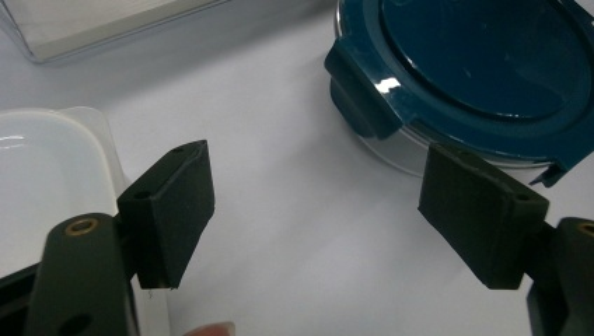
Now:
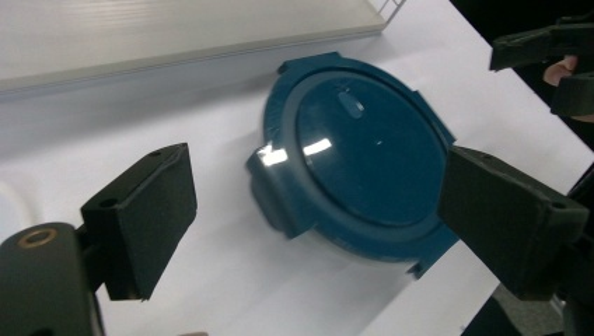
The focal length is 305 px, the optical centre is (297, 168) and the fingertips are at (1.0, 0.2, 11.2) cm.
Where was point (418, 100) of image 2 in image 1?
out of view
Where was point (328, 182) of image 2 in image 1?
[427, 71]
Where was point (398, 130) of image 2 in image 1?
[508, 9]
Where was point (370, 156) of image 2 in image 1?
[476, 40]
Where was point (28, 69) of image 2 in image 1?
[89, 24]
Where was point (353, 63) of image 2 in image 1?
out of view
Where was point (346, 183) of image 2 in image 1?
[450, 70]
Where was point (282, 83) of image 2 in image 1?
out of view
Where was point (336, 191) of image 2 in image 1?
[438, 81]
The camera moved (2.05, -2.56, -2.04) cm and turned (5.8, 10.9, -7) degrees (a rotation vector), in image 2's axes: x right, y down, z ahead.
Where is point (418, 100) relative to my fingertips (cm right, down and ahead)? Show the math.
Same point in image 1: out of view, so can't triangulate
Depth by eye ~ 23.3 cm
Right of the camera = (x - centre x) * depth / focal length = (418 - 297) * 23.3 / 305 = 9.2 cm
Down from the camera = (y - centre y) * depth / focal length = (100 - 168) * 23.3 / 305 = -5.2 cm
From the fingertips = (right, down, depth) - fingertips = (9.2, -5.2, 23.3) - (1.0, 0.2, 11.2) = (8.2, -5.4, 12.1) cm
Between the fingers? no
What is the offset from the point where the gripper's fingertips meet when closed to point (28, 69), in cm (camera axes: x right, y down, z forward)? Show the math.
Same point in image 1: (89, 24)
Lens distortion: small
With the camera's turn undone = (89, 24) rotated by (-5.8, -10.9, 7) degrees = (25, 11)
Shift in y = 11 - 69 = -58 px
Pixels from centre = 11 - 168 = -157 px
Depth = (focal length * move down - pixels from centre * move ahead) / shift = (305 * (-2.56) - (-157) * (-2.04)) / (-58) = (-780.8 - 320.28) / (-58) = -1101.08 / (-58) = 19.0 cm
Right of the camera = (x - centre x) * depth / focal length = (28 - 297) * 19.0 / 305 = -16.8 cm
Down from the camera = (y - centre y) * depth / focal length = (69 - 168) * 19.0 / 305 = -6.2 cm
From the fingertips = (right, down, depth) - fingertips = (-16.8, -6.2, 19.0) - (1.0, 0.2, 11.2) = (-17.8, -6.4, 7.8) cm
Between the fingers? no
